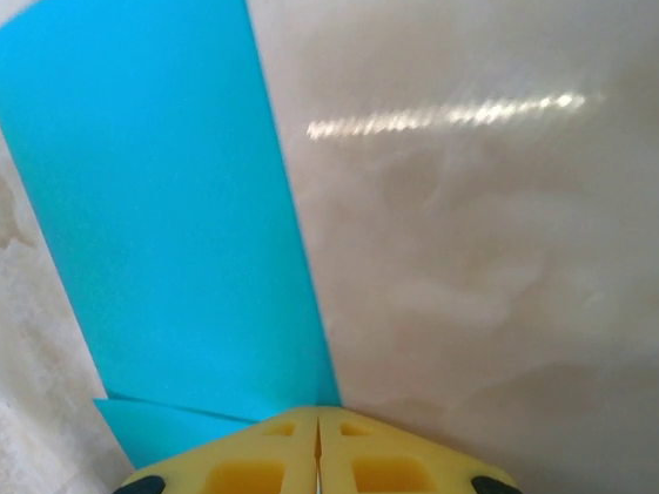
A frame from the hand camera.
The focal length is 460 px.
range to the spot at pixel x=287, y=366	3.6 inches.
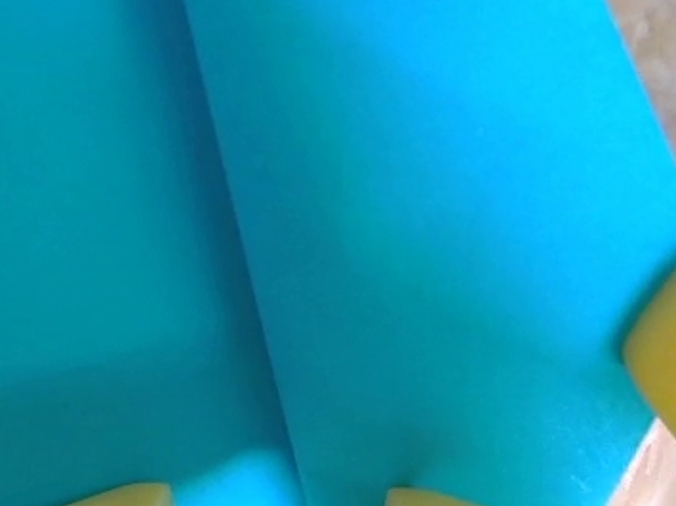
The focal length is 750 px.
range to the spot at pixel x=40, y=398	3.1 inches.
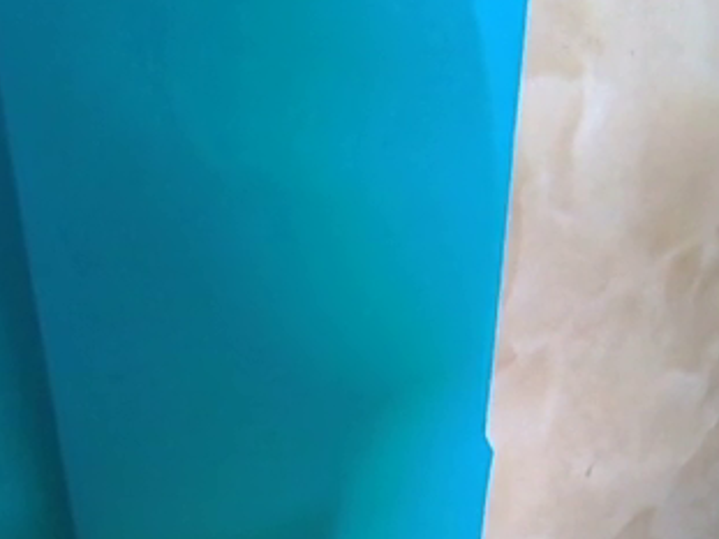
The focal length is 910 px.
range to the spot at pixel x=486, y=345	4.1 inches.
